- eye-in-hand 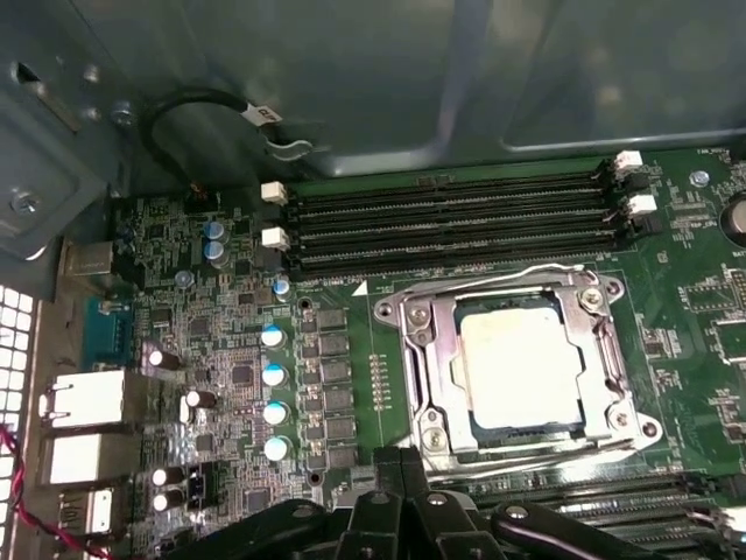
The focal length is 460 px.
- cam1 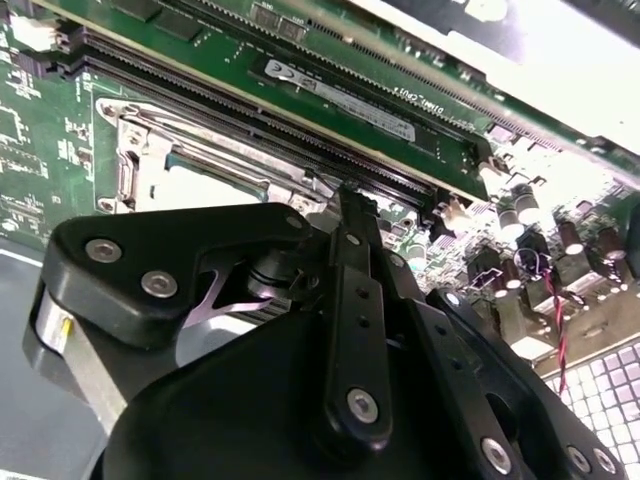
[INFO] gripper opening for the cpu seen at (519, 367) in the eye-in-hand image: 0.04 m.
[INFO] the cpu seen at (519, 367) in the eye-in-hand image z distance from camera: 0.17 m.
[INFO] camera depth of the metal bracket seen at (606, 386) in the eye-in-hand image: 0.17 m.
